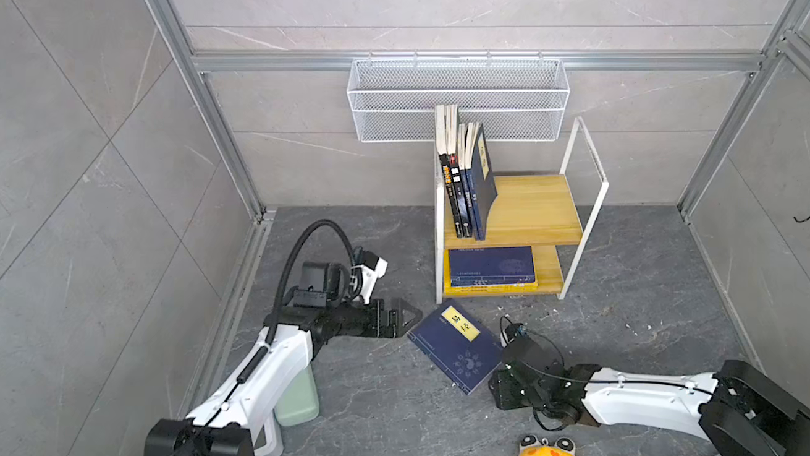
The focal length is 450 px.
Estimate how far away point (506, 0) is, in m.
0.862
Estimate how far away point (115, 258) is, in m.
0.752
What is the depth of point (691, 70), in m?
0.975
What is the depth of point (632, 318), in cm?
101.8
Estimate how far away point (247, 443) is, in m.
0.433
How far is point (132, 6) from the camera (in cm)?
82.3
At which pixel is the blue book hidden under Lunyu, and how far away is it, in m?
(496, 264), 0.990 m
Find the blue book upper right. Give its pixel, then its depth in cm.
(467, 132), 81.6 cm
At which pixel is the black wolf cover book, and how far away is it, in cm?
(458, 180), 77.7 cm
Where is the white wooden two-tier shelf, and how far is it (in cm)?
(495, 234), 89.9 cm
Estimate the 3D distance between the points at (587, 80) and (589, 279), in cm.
45.8
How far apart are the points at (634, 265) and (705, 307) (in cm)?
17.9
